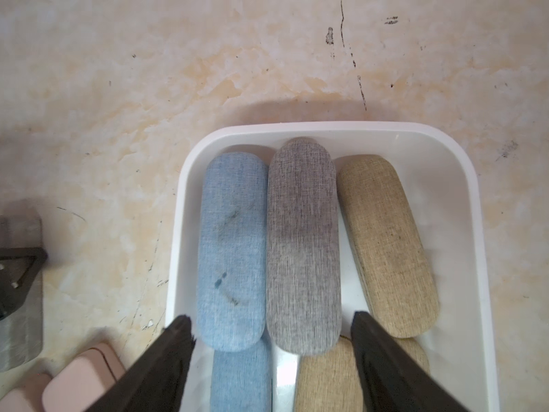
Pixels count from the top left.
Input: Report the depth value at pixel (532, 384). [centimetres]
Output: 23.2
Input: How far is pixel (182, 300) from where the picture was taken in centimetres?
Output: 20.8
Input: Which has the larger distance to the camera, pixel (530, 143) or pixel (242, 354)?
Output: pixel (530, 143)
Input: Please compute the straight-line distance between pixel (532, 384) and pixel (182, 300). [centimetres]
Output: 34.4
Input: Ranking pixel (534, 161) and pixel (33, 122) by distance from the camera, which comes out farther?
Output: pixel (33, 122)
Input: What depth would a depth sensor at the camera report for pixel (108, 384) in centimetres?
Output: 23.9
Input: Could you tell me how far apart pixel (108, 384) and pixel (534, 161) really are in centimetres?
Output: 51.0
